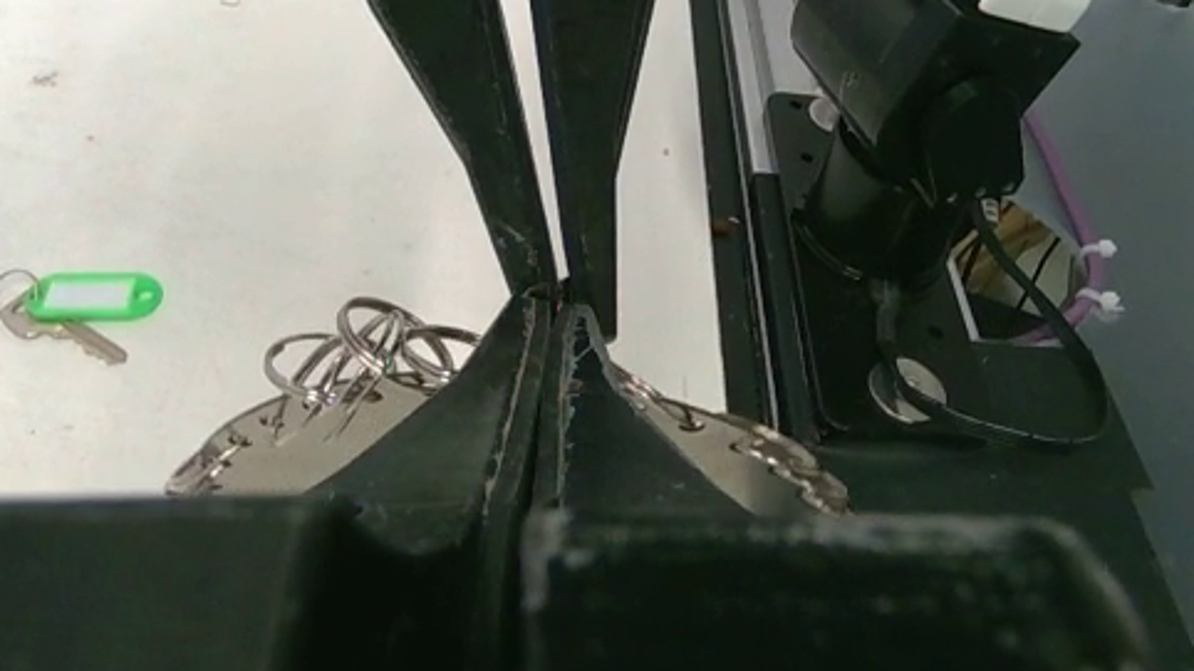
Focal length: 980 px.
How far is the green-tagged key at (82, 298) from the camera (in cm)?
36.0
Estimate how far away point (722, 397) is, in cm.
37.4
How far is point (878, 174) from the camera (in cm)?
37.4
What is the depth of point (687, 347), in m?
0.389
